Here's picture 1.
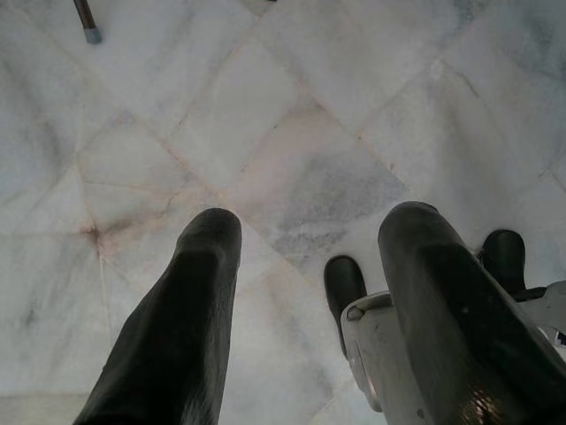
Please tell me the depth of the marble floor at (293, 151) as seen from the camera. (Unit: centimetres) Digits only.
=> 62.8
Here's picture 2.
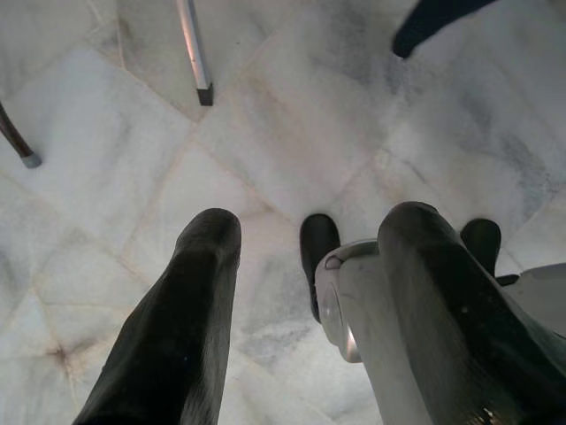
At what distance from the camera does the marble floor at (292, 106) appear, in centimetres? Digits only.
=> 60.9
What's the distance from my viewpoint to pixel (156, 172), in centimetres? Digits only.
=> 62.3
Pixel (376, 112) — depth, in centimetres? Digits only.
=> 60.5
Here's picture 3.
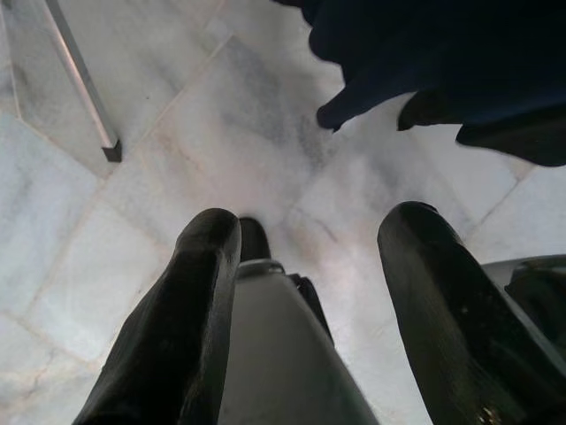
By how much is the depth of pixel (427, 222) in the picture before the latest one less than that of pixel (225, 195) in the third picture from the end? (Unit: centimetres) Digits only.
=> 54.9
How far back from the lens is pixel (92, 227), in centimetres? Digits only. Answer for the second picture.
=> 63.3
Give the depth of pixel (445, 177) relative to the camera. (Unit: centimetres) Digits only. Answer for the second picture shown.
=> 60.9
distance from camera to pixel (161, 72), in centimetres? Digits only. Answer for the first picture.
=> 63.5
